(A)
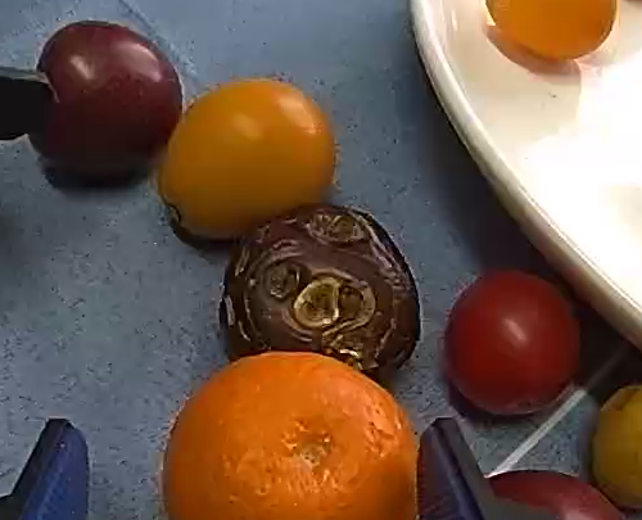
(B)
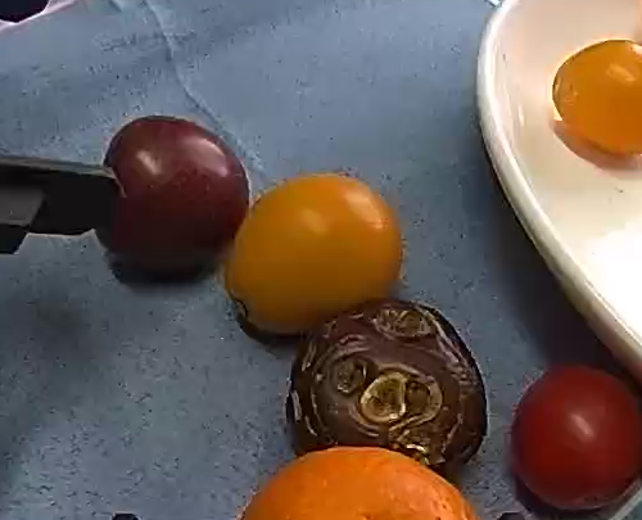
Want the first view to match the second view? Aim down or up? up
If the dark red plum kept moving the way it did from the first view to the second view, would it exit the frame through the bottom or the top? the bottom
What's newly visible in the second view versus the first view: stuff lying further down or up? up
